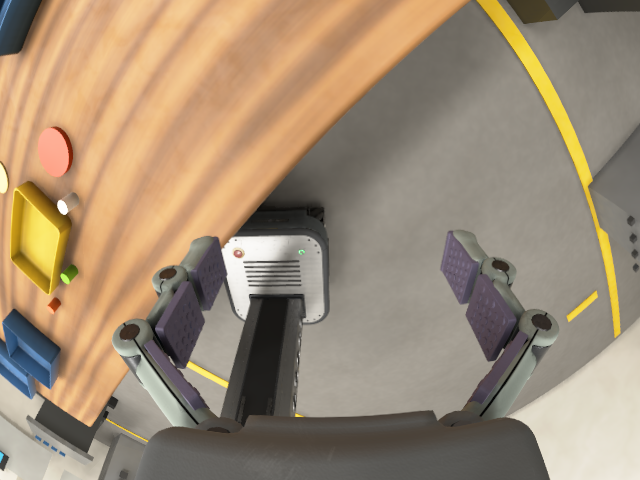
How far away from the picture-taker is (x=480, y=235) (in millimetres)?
1291

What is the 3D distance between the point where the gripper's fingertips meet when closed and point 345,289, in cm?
134.6

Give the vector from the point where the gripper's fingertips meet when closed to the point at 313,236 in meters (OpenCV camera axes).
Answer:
(-0.029, -0.018, 0.883)

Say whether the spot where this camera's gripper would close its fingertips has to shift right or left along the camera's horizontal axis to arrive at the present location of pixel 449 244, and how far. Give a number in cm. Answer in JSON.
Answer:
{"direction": "right", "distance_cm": 5.3}

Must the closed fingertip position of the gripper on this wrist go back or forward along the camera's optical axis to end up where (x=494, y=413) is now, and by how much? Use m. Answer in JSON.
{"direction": "back", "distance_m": 0.079}

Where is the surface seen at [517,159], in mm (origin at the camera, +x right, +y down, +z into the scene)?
(865, -353, 1092)

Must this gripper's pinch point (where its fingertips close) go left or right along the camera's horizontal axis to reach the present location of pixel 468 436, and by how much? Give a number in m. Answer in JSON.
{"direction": "right", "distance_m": 0.020}

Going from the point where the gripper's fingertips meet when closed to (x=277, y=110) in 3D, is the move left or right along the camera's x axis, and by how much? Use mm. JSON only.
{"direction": "left", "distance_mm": 43}

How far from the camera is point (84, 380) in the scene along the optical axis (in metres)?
0.517

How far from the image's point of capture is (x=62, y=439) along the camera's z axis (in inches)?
62.12

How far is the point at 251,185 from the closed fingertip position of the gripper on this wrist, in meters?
0.163

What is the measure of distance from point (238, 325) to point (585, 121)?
212.0 cm

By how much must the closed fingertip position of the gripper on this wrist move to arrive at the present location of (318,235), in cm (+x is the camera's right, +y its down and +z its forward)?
(-1.2, -2.1, 88.7)

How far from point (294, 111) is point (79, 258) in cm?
35.1

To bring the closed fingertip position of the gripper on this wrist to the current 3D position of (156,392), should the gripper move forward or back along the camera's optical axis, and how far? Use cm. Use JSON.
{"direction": "back", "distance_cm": 7.0}

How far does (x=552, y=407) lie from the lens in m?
2.058

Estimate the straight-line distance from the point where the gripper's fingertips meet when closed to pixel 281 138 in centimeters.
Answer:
15.2

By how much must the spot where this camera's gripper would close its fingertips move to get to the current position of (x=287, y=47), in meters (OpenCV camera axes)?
(-0.033, -0.163, 0.071)

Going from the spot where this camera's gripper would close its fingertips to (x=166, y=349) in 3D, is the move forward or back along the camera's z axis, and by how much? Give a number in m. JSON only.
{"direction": "back", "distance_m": 0.050}

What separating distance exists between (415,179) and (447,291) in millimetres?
659
